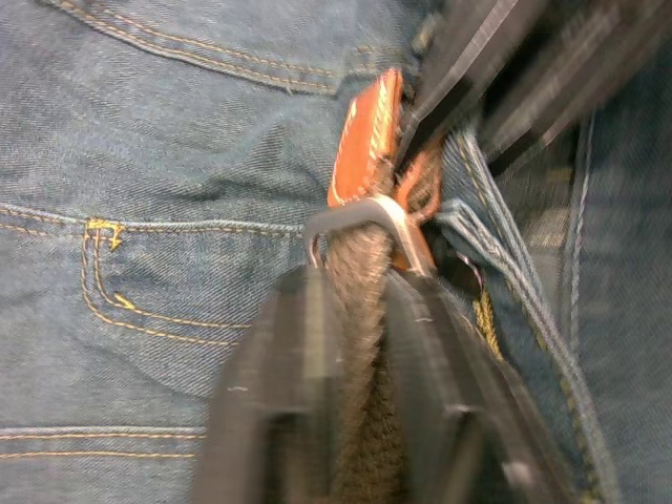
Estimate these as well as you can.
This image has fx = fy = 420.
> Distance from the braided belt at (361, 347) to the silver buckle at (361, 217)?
The distance is about 30 mm.
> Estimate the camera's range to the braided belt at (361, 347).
It's about 81 mm away.
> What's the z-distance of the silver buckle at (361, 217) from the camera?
About 95 mm.
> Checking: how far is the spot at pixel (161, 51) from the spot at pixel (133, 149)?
Best guess: 43 mm.
